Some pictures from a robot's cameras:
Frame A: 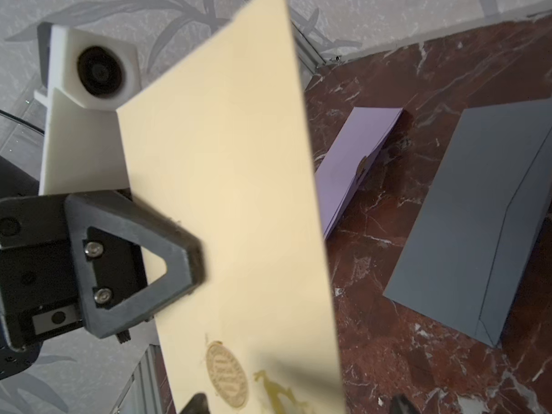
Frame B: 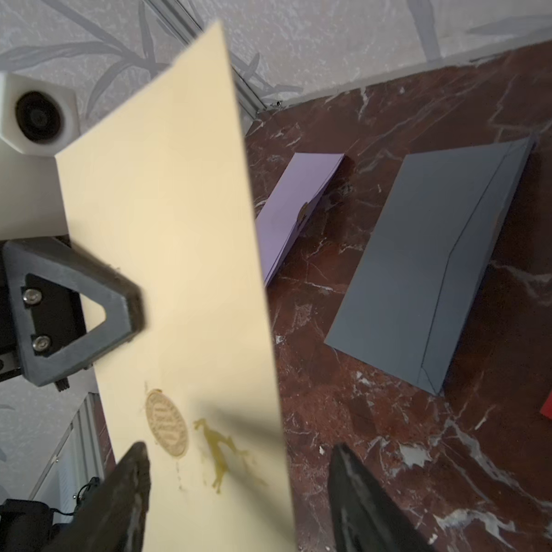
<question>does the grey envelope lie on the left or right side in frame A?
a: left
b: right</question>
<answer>b</answer>
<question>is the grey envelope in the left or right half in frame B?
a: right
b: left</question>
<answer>a</answer>
